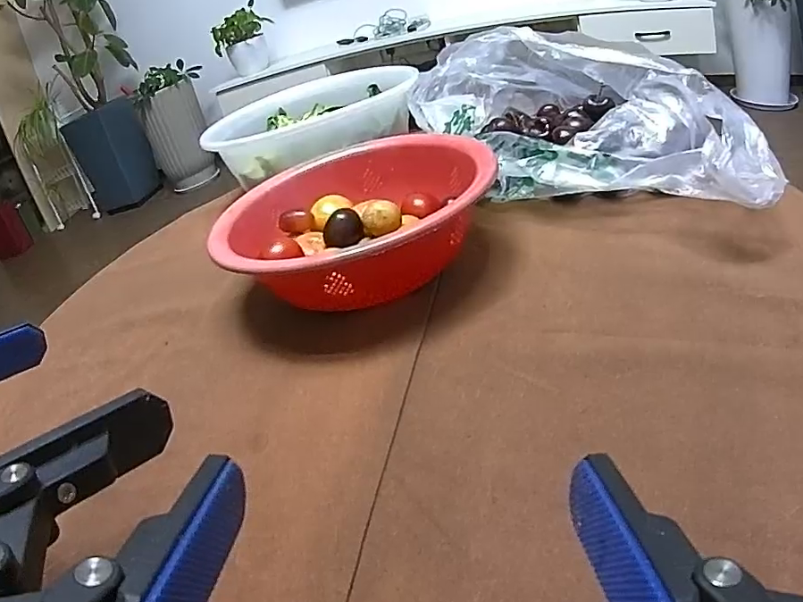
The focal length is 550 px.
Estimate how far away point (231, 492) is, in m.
0.101
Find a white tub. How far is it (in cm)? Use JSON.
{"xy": [257, 153], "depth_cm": 46.2}
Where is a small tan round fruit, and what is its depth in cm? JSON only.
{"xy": [381, 213], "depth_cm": 33.6}
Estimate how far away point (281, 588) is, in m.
0.191
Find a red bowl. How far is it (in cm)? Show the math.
Pixel: (401, 262)
Opposite edges: (230, 270), (490, 184)
Apparent size = √((490 − 230)² + (270 − 184)²) = 274 px
True size ≈ 15.4 cm
Distance = focal length × true size / apparent size = 550 × 15.4 / 274 = 30.9 cm
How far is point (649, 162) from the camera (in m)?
0.309
